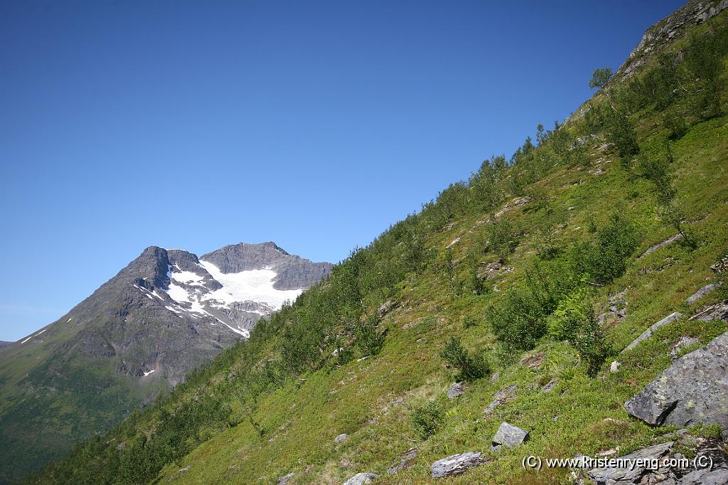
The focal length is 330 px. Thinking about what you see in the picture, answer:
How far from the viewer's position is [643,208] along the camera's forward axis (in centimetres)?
2317

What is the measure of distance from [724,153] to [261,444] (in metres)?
41.5

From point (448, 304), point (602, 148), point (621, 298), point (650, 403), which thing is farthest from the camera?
point (602, 148)

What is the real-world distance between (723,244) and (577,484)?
44.9ft

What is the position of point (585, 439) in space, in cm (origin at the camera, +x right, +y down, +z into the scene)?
(578, 515, 859)

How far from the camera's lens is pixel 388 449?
16188 millimetres

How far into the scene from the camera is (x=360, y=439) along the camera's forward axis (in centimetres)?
1848

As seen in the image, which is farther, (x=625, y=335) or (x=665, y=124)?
(x=665, y=124)

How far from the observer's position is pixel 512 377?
1521cm

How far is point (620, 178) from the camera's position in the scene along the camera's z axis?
30750mm

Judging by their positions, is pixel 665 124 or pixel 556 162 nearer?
pixel 665 124

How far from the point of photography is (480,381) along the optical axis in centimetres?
1728

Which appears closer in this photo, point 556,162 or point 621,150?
point 621,150

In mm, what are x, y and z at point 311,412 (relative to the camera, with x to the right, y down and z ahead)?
(-4327, 14099, 27281)

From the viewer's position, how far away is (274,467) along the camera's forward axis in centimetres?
2208

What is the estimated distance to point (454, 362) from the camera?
1877 centimetres

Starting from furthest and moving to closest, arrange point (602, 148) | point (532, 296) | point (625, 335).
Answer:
point (602, 148) → point (532, 296) → point (625, 335)

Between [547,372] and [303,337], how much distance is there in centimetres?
3331

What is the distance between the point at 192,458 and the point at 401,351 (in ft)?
102

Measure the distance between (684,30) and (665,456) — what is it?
81.1 m

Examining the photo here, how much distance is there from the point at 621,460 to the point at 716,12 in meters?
80.4

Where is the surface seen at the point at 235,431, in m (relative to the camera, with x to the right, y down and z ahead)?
(-14.79, 21.75, 37.97)

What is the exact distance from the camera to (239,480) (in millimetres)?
23594
